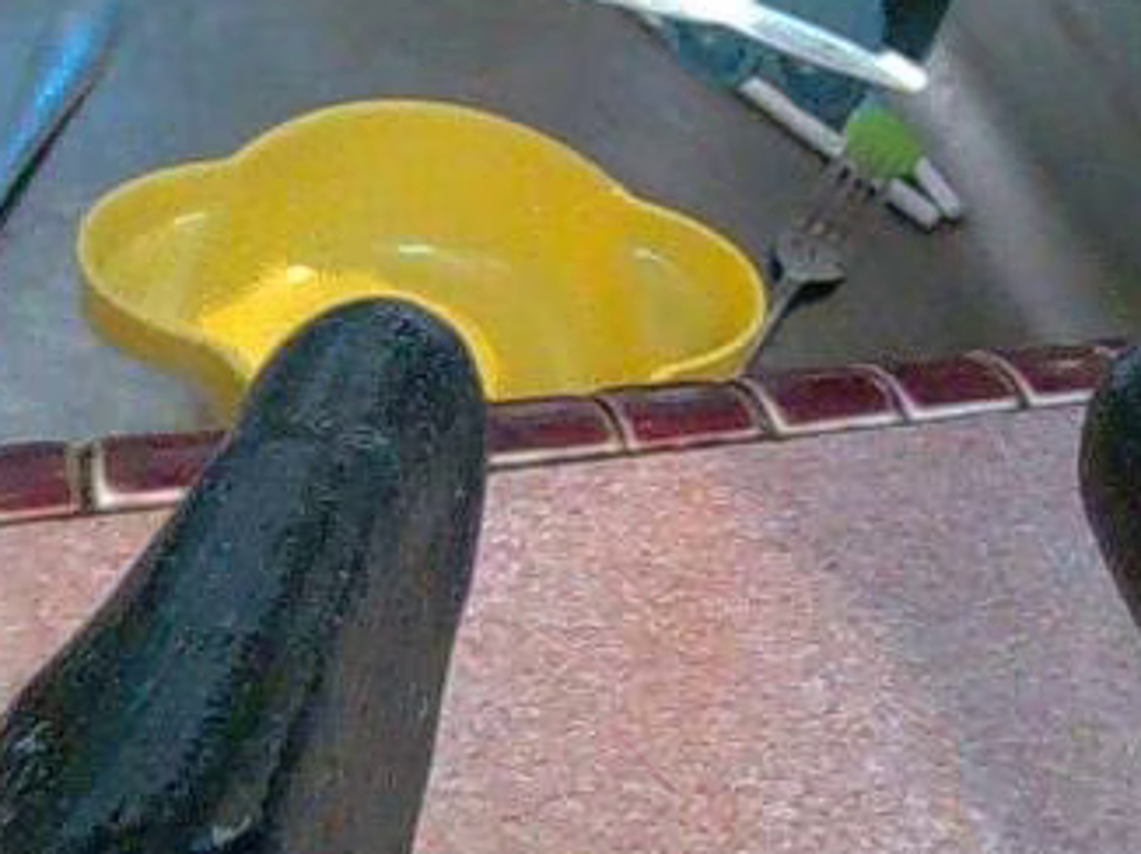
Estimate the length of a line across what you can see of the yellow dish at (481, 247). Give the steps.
Physical size ≈ 14.1 cm
Edge pixels: (83, 272), (723, 233)
Size in pixels = √((723 - 83)² + (272 - 233)²) = 641 px
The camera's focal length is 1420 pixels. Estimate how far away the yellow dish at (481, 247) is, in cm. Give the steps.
Distance = focal length × physical size / size in pixels = 1420 × 14.1 / 641 = 31.2 cm
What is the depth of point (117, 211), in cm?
28.9
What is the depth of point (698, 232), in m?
0.337
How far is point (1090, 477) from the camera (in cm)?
11.0
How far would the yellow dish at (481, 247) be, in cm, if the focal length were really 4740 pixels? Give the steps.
Distance = focal length × physical size / size in pixels = 4740 × 14.1 / 641 = 104.3 cm
